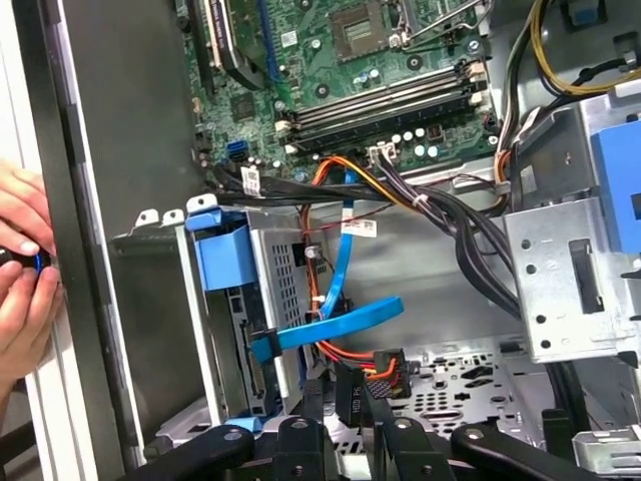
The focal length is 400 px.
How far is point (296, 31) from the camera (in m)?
0.333
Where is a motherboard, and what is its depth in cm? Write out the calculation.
Pixel: (301, 82)
Edges: (192, 91), (487, 91)
Apparent span = 487 - 192 = 295 px
Actual span ≈ 24.9 cm
Distance from the camera = focal length × actual span / apparent span = 400 × 24.9 / 295 = 33.8 cm
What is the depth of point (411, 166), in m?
0.309
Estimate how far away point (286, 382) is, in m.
0.207
